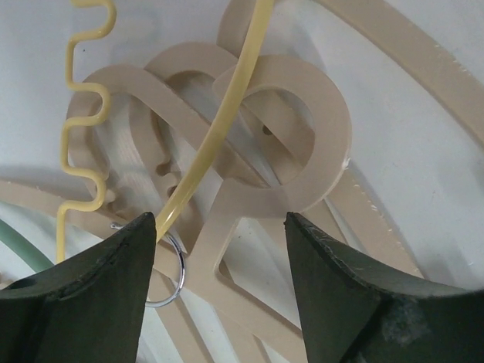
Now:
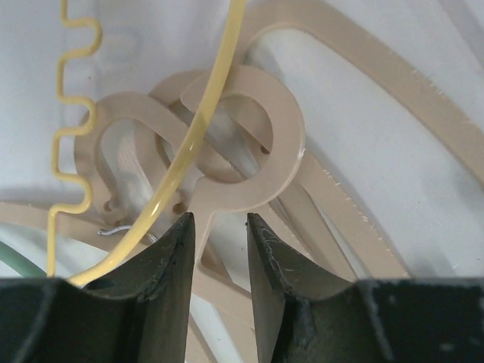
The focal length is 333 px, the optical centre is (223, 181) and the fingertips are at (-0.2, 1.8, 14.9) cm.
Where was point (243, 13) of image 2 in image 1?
out of view
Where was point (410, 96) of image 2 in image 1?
[430, 75]
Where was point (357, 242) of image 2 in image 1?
[365, 234]
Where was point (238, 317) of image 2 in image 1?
[235, 319]
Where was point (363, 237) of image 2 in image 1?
[371, 227]
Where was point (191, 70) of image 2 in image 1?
[191, 42]
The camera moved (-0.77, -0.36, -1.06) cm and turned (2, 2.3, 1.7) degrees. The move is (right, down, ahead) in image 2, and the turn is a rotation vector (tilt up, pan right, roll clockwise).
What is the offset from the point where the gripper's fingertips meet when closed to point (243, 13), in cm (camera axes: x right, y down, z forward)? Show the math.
Match in image 1: out of view, so can't triangulate
Depth by eye ≈ 19.2 cm
Right of the camera = (x − centre x) × depth / focal length = (243 − 223) × 19.2 / 333 = 1.2 cm
Down from the camera = (y − centre y) × depth / focal length = (13 − 181) × 19.2 / 333 = -9.7 cm
From the fingertips = (right, down, depth) − fingertips = (1.2, -9.7, 19.2) − (-0.2, 1.8, 14.9) = (1.4, -11.5, 4.3) cm
Between the fingers? no
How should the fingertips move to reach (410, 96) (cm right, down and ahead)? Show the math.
Match in image 1: (430, 75)
Lens distortion: small
Corrected for the turn = (430, 75) rotated by (-2, -2.3, -1.7) degrees = (407, 84)
Shift in y = 84 − 96 = -12 px
Pixels from centre = 84 − 181 = -97 px
Depth = (focal length × move down − pixels from centre × move ahead) / shift = (333 × (-0.36) − (-97) × (-1.06)) / (-12) = (-119.88 − 102.82) / (-12) = -222.7 / (-12) = 18.6 cm
Right of the camera = (x − centre x) × depth / focal length = (410 − 223) × 18.6 / 333 = 10.4 cm
Down from the camera = (y − centre y) × depth / focal length = (96 − 181) × 18.6 / 333 = -4.7 cm
From the fingertips = (right, down, depth) − fingertips = (10.4, -4.7, 18.6) − (-0.2, 1.8, 14.9) = (10.6, -6.5, 3.7) cm
Between the fingers? no
